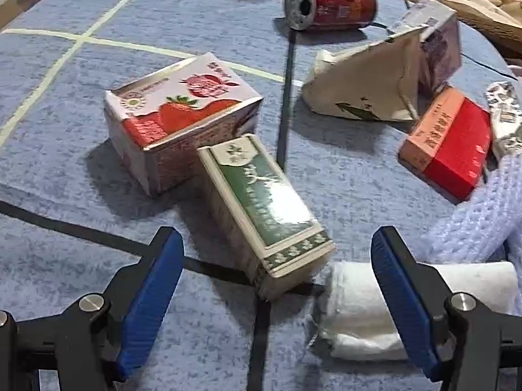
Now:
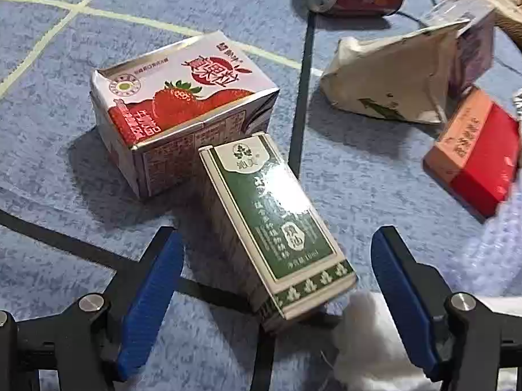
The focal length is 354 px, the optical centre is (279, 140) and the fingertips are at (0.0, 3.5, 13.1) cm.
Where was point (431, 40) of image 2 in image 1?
[397, 46]
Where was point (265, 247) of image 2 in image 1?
[255, 222]
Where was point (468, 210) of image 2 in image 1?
[442, 194]
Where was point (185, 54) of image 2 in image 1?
[182, 73]
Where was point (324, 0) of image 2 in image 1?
[303, 19]
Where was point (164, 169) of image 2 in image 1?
[170, 168]
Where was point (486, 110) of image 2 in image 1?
[457, 105]
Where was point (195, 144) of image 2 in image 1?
[194, 145]
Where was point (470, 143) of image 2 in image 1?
[441, 135]
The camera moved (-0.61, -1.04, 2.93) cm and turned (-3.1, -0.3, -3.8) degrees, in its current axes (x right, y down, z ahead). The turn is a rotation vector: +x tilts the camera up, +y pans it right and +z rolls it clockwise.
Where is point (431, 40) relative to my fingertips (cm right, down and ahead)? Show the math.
Same point in image 1: (397, 46)
Lens distortion: too large to triangulate
Depth ≈ 19.3 cm
Right of the camera ≈ 9.2 cm
Down from the camera ≈ -6.0 cm
Offset = (right, down, depth) - fingertips = (9.2, -6.0, 19.3) - (0.0, 3.5, 13.1) = (9.2, -9.5, 6.2) cm
If I closed now, would that point be between the fingertips? no
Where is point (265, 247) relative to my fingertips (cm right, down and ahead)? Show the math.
Same point in image 1: (255, 222)
Lens distortion: small
With the camera's turn undone = (255, 222) rotated by (3.1, 0.3, 3.8) degrees = (252, 200)
Disparity in y = 200 - 247 = -47 px
Pixels from centre = 200 - 140 = 60 px
Depth = (focal length × move down - pixels from centre × move ahead) / disparity = (354 × (-1.04) - 60 × 2.93) / (-47) = (-368.16 - 175.8) / (-47) = -543.96 / (-47) = 11.6 cm
Right of the camera ≈ -0.5 cm
Down from the camera ≈ 3.7 cm
Offset = (right, down, depth) - fingertips = (-0.5, 3.7, 11.6) - (0.0, 3.5, 13.1) = (-0.5, 0.2, -1.5) cm
If I closed now, would that point be between the fingertips? yes
